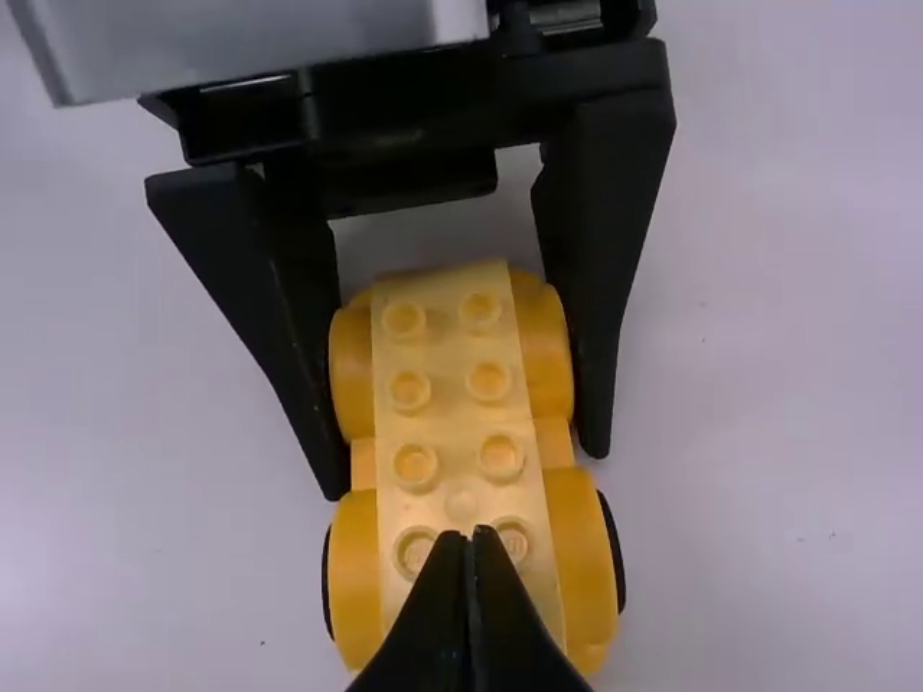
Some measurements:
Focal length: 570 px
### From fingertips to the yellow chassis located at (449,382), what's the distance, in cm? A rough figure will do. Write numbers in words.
four centimetres

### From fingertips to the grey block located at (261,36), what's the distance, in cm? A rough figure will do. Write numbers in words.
eight centimetres

